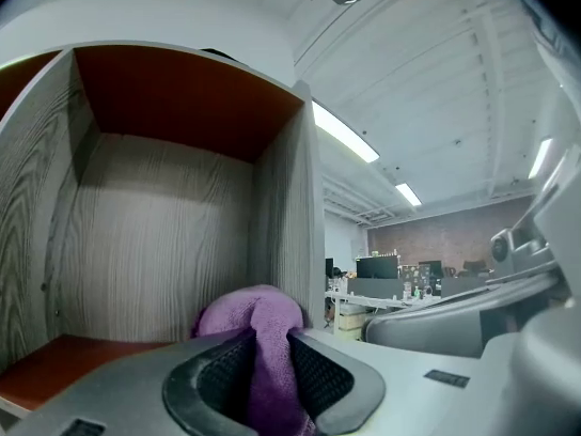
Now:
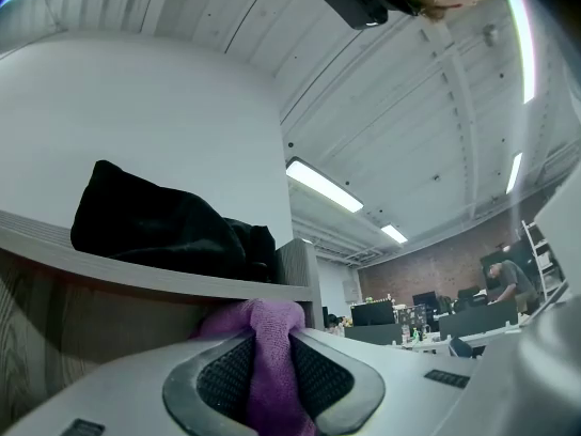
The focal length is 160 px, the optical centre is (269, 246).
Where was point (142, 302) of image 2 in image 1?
[164, 143]
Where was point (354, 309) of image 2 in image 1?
[359, 261]
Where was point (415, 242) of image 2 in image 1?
[429, 208]
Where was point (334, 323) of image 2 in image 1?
[338, 275]
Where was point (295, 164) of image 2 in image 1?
[310, 103]
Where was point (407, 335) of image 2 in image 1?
[408, 291]
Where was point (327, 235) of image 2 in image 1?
[339, 188]
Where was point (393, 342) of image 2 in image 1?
[394, 297]
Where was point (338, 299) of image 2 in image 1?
[344, 255]
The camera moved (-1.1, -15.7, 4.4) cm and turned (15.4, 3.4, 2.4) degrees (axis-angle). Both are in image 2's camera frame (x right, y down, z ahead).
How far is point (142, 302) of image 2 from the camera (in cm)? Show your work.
Same point in image 1: (164, 143)
Lens distortion: too large to triangulate
Estimated depth ≈ 16.0 cm
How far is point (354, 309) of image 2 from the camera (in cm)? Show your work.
Same point in image 1: (359, 261)
Lens distortion: too large to triangulate
Estimated depth ≈ 205.2 cm
